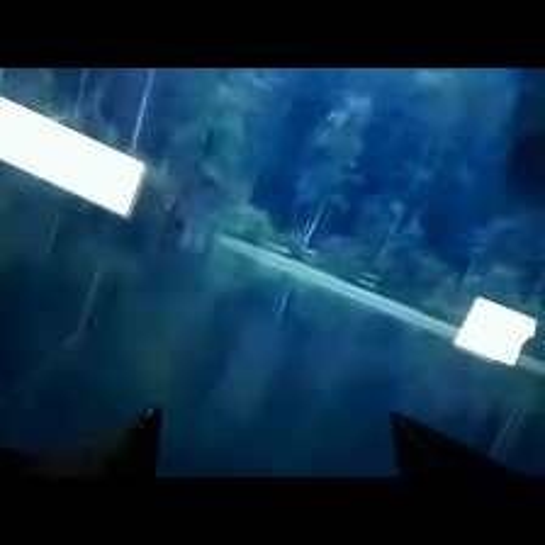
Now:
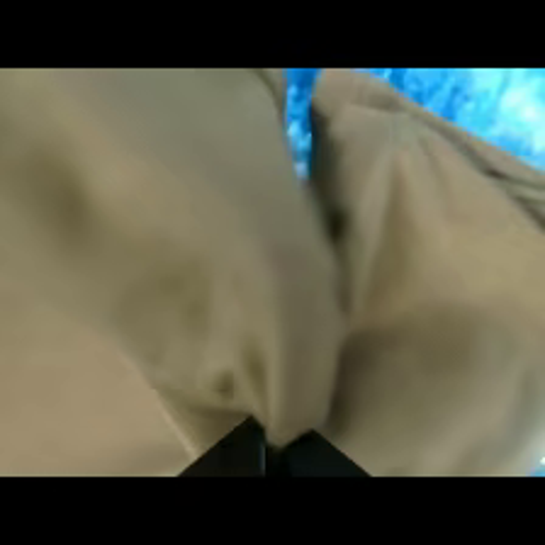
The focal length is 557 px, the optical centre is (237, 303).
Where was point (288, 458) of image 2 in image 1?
on the gripper
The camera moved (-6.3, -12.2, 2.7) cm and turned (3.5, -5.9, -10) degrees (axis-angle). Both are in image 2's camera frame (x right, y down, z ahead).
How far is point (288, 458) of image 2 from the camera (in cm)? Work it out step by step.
In image 1: it moves with the camera, so can't triangulate
Estimated depth: about 15.3 cm
